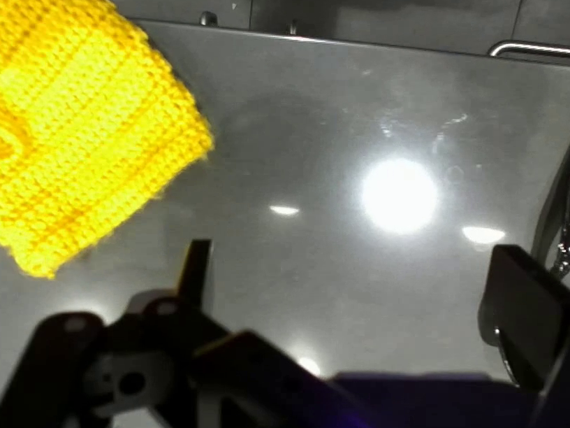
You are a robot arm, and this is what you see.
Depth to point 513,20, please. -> The depth is 1209 mm.
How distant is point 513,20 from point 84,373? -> Just about 1337 mm.
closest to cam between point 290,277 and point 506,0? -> Point 290,277, I think.
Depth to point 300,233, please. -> Roughly 378 mm from the viewpoint.
